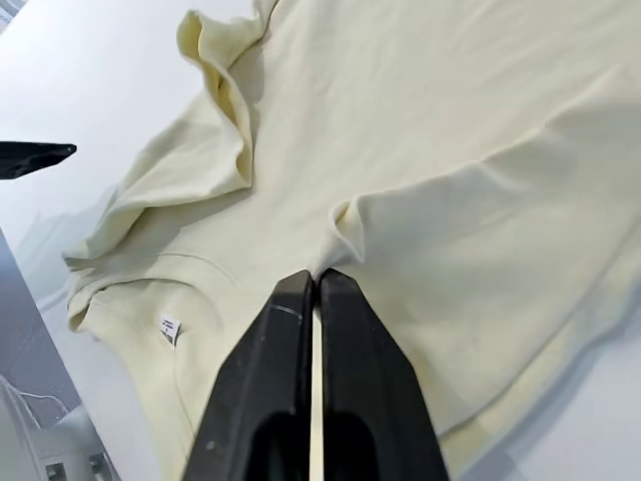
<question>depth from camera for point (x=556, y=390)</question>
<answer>10.1 cm.</answer>
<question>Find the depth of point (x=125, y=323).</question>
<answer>I'd say 18.7 cm.</answer>
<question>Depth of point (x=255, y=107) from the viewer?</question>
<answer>It's 21.1 cm away.</answer>
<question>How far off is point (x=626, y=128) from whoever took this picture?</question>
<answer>It's 11.0 cm away.</answer>
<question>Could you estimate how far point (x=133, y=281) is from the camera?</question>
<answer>It's 19.9 cm away.</answer>
